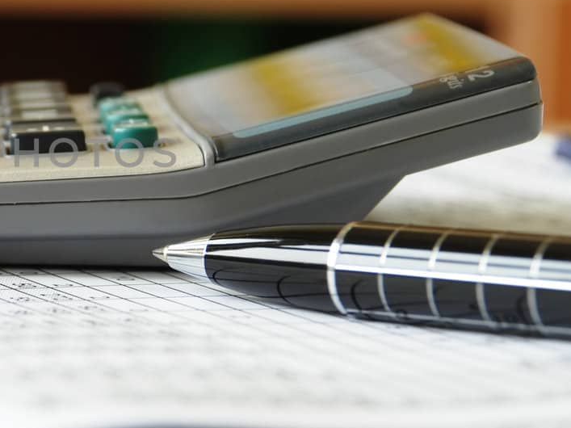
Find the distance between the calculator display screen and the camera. 0.328 m
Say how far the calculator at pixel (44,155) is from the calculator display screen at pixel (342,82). 0.049 m
